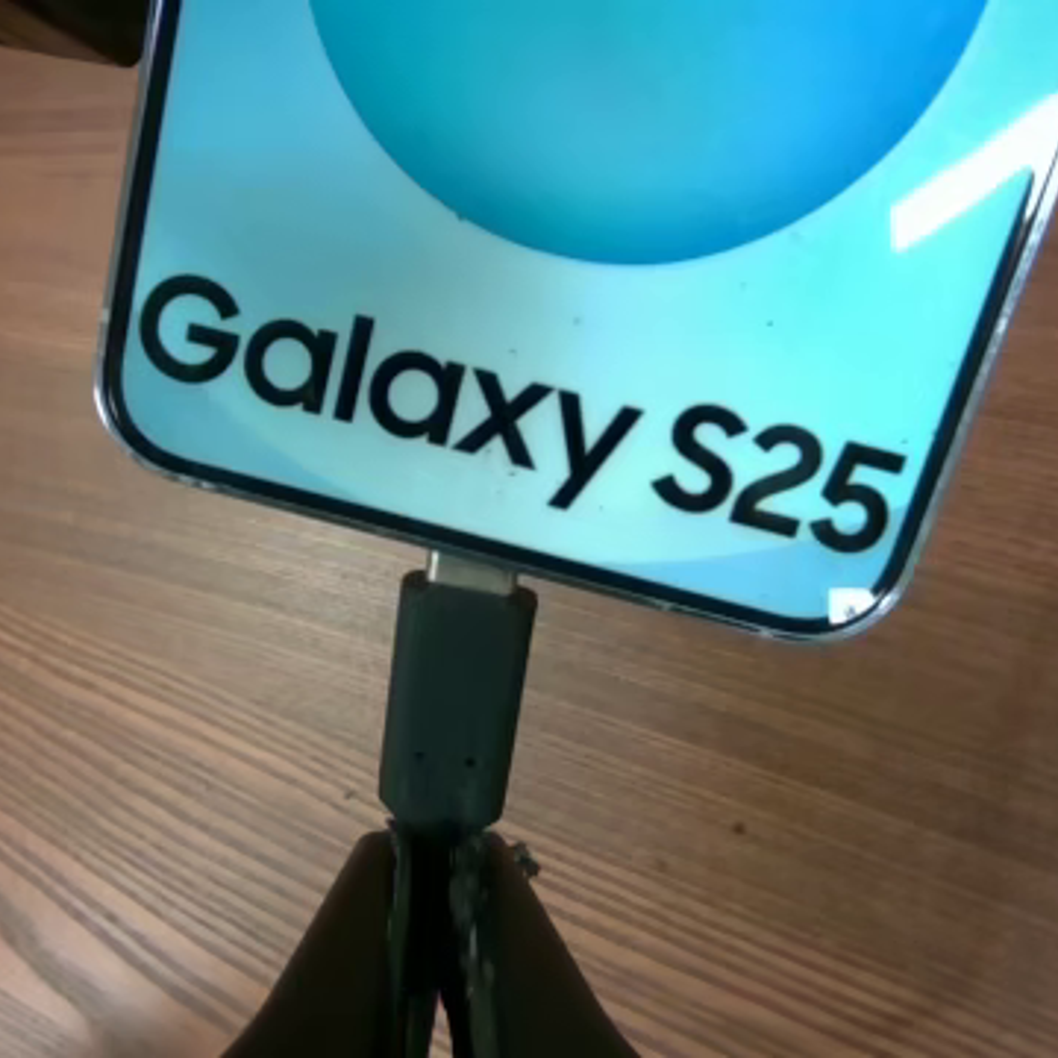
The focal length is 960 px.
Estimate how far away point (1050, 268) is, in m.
0.32
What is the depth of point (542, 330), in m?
0.07
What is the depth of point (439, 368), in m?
0.07
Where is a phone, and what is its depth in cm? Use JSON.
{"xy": [577, 254], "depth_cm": 6.9}
